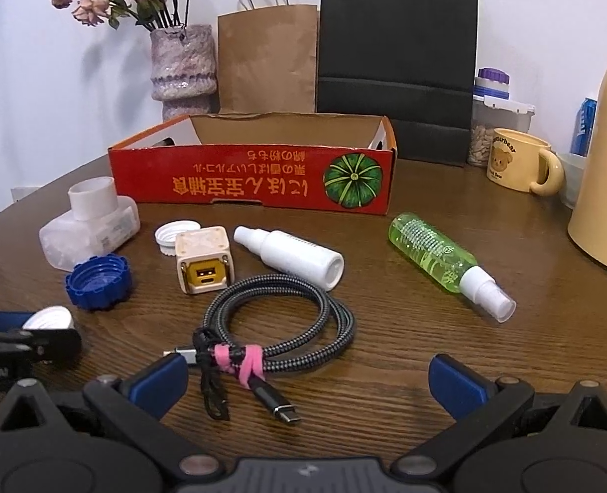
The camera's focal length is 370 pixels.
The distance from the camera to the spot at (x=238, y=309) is 24.5 cm.
